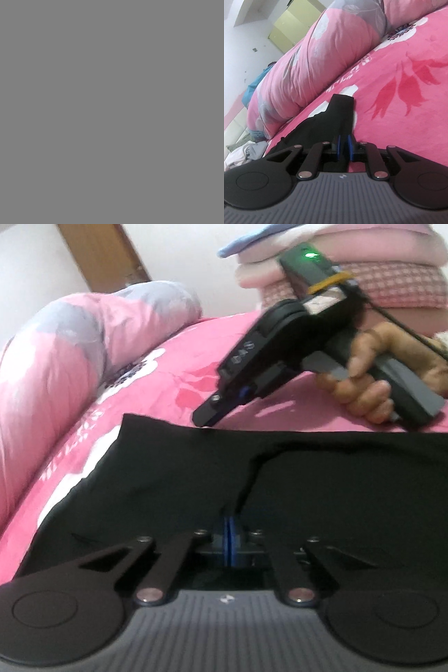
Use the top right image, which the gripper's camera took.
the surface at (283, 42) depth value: 6 feet
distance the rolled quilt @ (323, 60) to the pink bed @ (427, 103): 1 foot
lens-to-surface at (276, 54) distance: 6 feet
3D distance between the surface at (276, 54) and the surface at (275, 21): 3 feet
